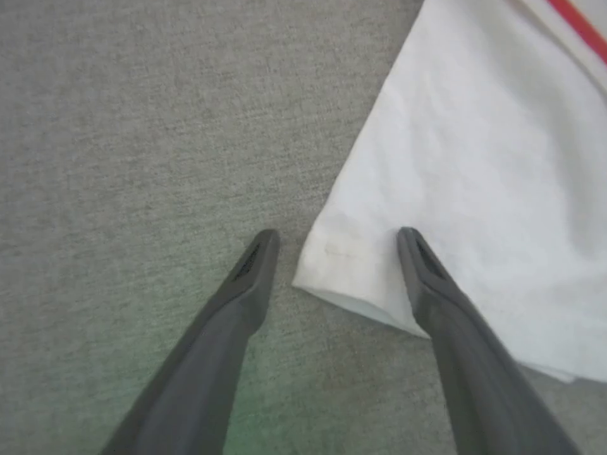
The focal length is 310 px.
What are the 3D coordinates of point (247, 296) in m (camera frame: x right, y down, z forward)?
(-0.014, 0.017, 0.079)

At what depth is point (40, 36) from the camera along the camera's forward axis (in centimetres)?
11.4

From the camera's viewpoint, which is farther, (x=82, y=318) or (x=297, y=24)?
(x=297, y=24)

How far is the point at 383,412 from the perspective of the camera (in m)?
0.09

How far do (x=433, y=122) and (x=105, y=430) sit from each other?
0.14m

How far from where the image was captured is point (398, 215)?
0.10 metres

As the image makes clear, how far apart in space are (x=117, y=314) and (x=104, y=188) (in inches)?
1.53

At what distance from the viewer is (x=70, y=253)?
0.10 m

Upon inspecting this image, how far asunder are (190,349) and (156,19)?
118 mm

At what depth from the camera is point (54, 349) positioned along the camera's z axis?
92 millimetres

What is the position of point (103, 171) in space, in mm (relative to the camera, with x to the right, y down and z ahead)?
(-63, -18, 101)

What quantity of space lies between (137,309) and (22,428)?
45mm

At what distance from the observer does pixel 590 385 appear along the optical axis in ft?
0.30

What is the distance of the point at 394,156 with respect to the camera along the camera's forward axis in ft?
0.35

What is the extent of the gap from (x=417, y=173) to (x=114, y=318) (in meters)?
0.11

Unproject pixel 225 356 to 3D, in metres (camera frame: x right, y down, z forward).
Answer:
(-0.017, 0.028, 0.069)

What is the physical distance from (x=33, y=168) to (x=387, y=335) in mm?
122

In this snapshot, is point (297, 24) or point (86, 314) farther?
point (297, 24)

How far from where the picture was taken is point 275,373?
0.09 m

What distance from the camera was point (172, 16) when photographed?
0.377ft
